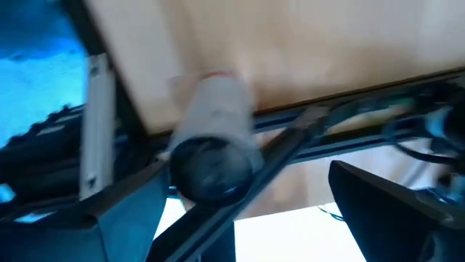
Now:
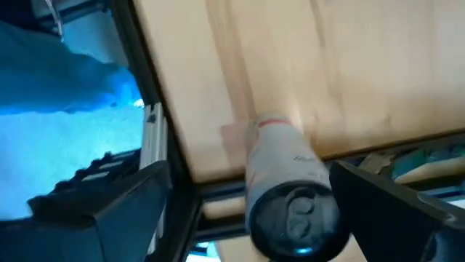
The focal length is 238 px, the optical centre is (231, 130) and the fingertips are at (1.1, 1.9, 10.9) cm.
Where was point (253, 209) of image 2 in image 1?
[171, 160]
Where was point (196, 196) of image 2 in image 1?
[150, 147]
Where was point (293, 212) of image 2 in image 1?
[206, 162]
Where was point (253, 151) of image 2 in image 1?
[188, 105]
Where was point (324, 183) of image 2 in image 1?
[235, 136]
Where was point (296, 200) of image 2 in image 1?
[206, 152]
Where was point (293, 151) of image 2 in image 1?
[218, 105]
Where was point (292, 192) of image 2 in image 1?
[203, 145]
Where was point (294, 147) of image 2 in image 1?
[221, 101]
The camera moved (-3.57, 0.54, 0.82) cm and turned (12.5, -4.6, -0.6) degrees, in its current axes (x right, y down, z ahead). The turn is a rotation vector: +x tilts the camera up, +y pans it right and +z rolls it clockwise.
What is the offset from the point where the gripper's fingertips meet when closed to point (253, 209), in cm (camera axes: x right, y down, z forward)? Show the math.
Same point in image 1: (171, 160)
Lens distortion: small
Without the rotation = (171, 160) rotated by (-12.5, 4.6, 0.6) degrees = (188, 214)
Disparity in x = 188 - 253 = -65 px
Pixels from centre = 188 - 231 = -43 px
Depth = (focal length * move right - pixels from centre * move ahead) / disparity = (238 * (-3.57) - (-43) * 0.82) / (-65) = (-849.66 - (-35.26)) / (-65) = -814.4 / (-65) = 12.5 cm
Right of the camera = (x - centre x) * depth / focal length = (253 - 231) * 12.5 / 238 = 1.2 cm
Down from the camera = (y - centre y) * depth / focal length = (209 - 130) * 12.5 / 238 = 4.1 cm
Offset = (right, down, depth) - fingertips = (1.2, 4.1, 12.5) - (1.1, 1.9, 10.9) = (0.1, 2.2, 1.6) cm
Between the fingers? no
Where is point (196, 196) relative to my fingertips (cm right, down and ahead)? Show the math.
Same point in image 1: (150, 147)
Lens distortion: small
Without the rotation = (150, 147) rotated by (-12.5, 4.6, 0.6) degrees = (168, 199)
Disparity in x = 168 - 196 = -28 px
Pixels from centre = 168 - 231 = -63 px
Depth = (focal length * move right - pixels from centre * move ahead) / disparity = (238 * (-3.57) - (-63) * 0.82) / (-28) = (-849.66 - (-51.66)) / (-28) = -798 / (-28) = 28.5 cm
Right of the camera = (x - centre x) * depth / focal length = (196 - 231) * 28.5 / 238 = -4.2 cm
Down from the camera = (y - centre y) * depth / focal length = (196 - 130) * 28.5 / 238 = 7.9 cm
Offset = (right, down, depth) - fingertips = (-4.2, 7.9, 28.5) - (1.1, 1.9, 10.9) = (-5.3, 6.0, 17.6) cm
Between the fingers? no
